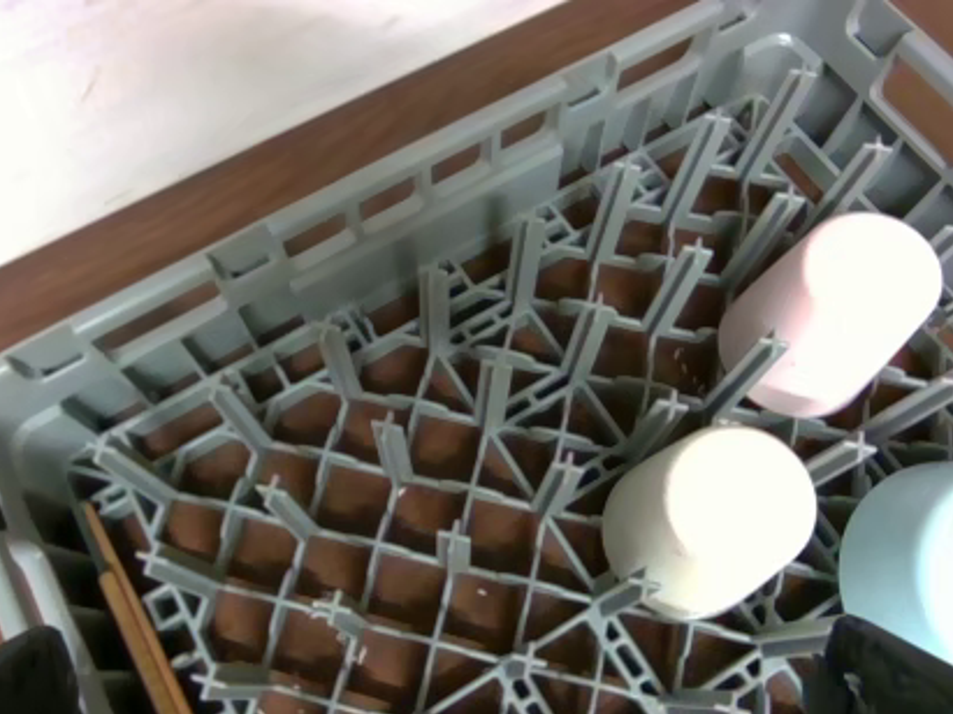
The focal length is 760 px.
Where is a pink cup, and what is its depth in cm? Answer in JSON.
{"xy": [847, 290], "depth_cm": 31.0}
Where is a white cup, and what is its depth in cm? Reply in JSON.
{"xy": [708, 511], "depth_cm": 27.9}
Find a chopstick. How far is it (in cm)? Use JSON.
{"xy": [168, 696], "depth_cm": 33.9}
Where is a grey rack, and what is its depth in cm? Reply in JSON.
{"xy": [348, 413], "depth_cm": 39.9}
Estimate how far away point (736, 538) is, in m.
0.275
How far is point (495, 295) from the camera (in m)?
0.415
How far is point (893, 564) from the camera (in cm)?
29.2
